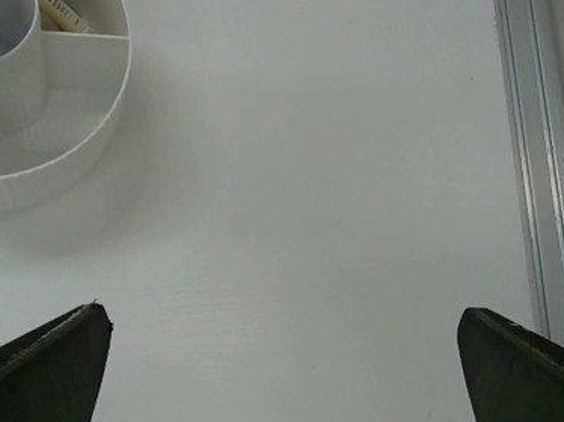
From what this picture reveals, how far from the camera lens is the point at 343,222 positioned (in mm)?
421

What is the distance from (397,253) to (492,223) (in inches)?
3.53

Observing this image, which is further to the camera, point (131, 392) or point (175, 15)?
point (175, 15)

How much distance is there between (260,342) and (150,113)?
16.6 centimetres

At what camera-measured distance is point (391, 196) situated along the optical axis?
1.440 ft

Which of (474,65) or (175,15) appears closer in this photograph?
(175,15)

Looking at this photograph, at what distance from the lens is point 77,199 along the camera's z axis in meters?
0.36

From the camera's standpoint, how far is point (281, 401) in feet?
1.24

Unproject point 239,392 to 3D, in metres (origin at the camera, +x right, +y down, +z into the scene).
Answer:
(-0.027, 0.115, 0.372)

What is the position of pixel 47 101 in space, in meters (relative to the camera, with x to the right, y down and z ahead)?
(-0.136, -0.063, 0.346)

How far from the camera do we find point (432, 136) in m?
0.46

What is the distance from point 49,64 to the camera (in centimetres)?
31.9

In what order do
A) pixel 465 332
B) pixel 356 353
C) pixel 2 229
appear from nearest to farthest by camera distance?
1. pixel 465 332
2. pixel 2 229
3. pixel 356 353

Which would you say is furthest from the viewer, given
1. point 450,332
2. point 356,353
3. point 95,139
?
point 450,332

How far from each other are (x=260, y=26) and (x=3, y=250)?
0.23 m

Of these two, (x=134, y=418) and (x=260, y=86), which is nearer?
(x=134, y=418)

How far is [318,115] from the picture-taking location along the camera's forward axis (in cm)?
43.4

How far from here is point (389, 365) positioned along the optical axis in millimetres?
410

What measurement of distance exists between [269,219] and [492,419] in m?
0.29

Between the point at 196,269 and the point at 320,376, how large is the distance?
10.9cm

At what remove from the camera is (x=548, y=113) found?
523 mm

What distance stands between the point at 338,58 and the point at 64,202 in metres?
0.22

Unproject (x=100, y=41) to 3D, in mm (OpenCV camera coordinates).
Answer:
(-91, -85, 301)
